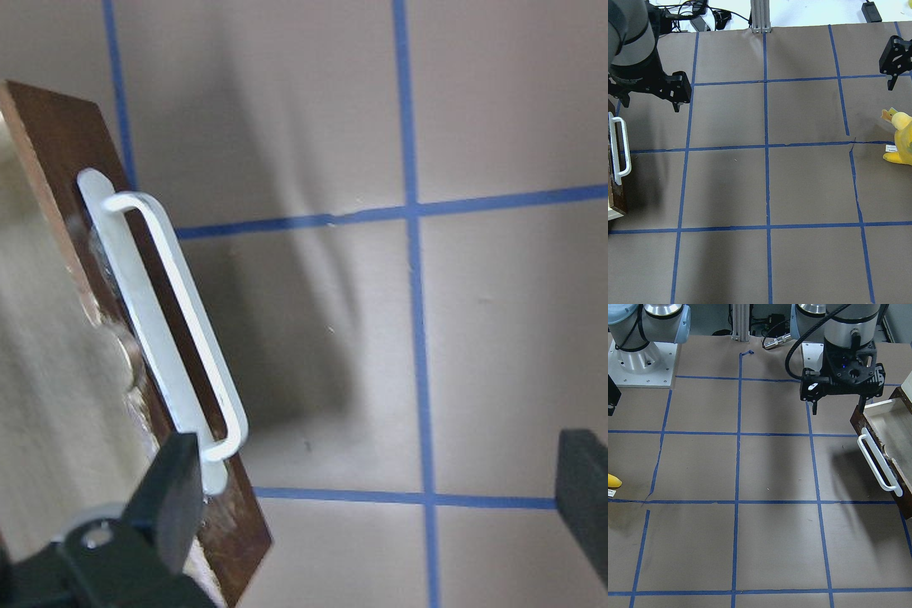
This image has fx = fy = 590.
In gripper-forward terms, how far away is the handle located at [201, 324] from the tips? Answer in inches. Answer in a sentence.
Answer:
The handle located at [201, 324] is 7.0 in ahead.
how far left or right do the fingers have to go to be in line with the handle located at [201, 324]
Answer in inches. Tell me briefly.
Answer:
3.6 in left, roughly.
